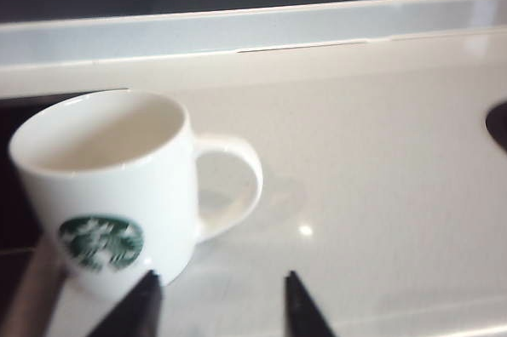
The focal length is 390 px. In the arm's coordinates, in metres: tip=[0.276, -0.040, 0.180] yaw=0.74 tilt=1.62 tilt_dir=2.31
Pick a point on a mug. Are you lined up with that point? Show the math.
Mug: at (112, 189)
Spot straight below the gripper: below the picture
Error right in the picture ~ -0.057 m
Error up in the picture ~ 0.068 m
Picture right, in the arm's axes = (cos(yaw), sin(yaw)) = (cos(0.74), sin(0.74)) = (0.738, 0.674)
Picture up, in the arm's axes = (-sin(yaw), cos(yaw)) = (-0.674, 0.738)
Move = error right * picture right + error up * picture up = -0.057 * (0.738, 0.674) + 0.068 * (-0.674, 0.738) = (-0.088, 0.012) m
New position = tip + move = (0.276, -0.040) + (-0.088, 0.012) = (0.188, -0.028) m
Distance to move = sqrt((-0.088)**2 + 0.012**2) = 0.089 m
Lined up (within 0.02 m)? 0.089 >= 0.02, so no
